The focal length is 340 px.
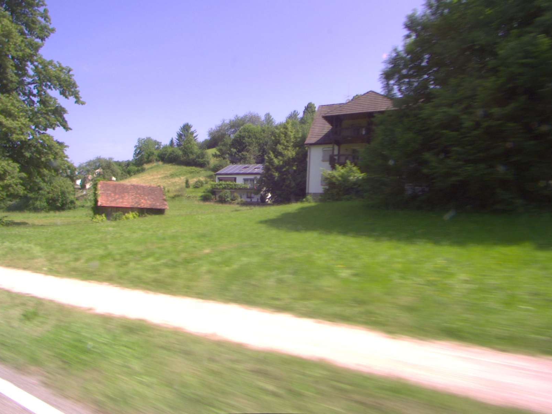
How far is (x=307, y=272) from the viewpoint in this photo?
7.97 m

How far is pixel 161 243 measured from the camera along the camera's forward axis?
515 inches

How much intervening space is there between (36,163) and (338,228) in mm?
32354

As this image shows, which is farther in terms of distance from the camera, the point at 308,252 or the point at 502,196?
the point at 502,196

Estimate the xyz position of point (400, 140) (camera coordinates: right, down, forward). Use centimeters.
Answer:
(692, -358, 1927)

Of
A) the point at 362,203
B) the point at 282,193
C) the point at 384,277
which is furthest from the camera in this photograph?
the point at 282,193

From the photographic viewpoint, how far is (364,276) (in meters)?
7.61

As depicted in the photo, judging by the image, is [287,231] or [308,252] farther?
[287,231]

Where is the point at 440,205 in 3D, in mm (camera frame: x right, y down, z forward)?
(8498, -89, 17865)

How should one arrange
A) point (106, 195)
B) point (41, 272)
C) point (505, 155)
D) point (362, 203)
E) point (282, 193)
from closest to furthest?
point (41, 272), point (505, 155), point (362, 203), point (106, 195), point (282, 193)

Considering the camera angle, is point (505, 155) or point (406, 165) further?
point (406, 165)

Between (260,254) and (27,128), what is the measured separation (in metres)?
28.5

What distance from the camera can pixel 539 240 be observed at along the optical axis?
34.0ft

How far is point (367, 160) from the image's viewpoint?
1945 centimetres

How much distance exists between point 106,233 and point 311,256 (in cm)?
1366

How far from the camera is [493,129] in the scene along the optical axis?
45.4 feet

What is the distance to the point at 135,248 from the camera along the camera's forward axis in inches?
458

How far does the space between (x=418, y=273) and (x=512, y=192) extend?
31.3ft

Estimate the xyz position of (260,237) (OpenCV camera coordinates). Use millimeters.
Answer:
(-704, 1318, 15200)

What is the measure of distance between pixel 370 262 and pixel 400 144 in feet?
44.6

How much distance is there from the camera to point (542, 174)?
13211mm

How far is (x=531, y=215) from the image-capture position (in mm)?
13673

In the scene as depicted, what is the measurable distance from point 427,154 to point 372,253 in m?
7.87
